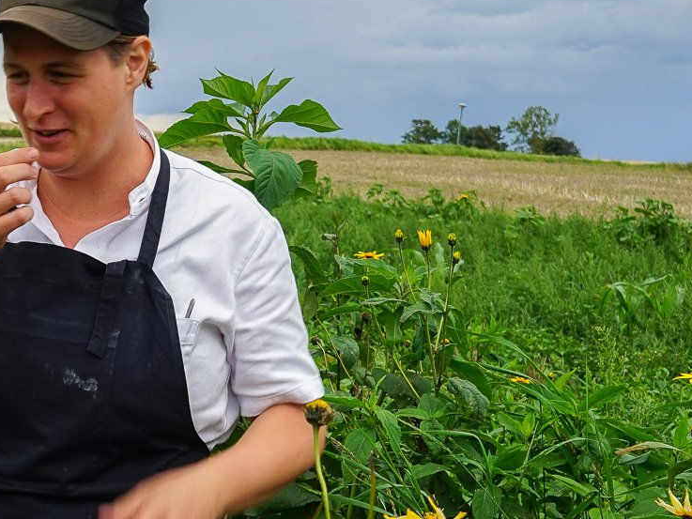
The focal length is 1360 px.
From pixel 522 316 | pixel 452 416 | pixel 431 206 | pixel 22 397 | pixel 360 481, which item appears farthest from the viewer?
pixel 431 206

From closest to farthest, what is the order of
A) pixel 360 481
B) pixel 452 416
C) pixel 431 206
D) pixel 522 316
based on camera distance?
pixel 360 481
pixel 452 416
pixel 522 316
pixel 431 206

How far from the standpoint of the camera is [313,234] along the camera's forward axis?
741 cm

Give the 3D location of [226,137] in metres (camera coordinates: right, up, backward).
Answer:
(-0.23, 0.24, -2.66)

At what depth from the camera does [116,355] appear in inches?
68.5

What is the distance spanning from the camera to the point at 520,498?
100 inches

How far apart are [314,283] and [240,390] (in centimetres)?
86

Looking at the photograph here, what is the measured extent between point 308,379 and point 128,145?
40 cm

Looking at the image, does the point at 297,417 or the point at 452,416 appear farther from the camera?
the point at 452,416

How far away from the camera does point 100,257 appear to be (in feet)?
5.95

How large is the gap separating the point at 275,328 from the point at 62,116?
0.40 metres

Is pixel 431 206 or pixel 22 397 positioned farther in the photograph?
pixel 431 206

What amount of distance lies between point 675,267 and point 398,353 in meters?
4.92

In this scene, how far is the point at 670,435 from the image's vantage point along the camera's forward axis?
3.05 m

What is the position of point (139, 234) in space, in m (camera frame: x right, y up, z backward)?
(-0.28, 0.03, -1.83)

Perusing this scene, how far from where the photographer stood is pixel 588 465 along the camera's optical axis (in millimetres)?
2745

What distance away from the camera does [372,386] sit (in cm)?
280

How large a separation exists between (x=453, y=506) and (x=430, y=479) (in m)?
0.08

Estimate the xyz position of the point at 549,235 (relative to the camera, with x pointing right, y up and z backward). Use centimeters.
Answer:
(119, 14, -837)

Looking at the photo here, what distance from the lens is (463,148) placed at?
23690 millimetres

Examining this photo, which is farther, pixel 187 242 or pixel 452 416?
pixel 452 416

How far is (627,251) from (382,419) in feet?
19.2

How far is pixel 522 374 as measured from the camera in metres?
3.41
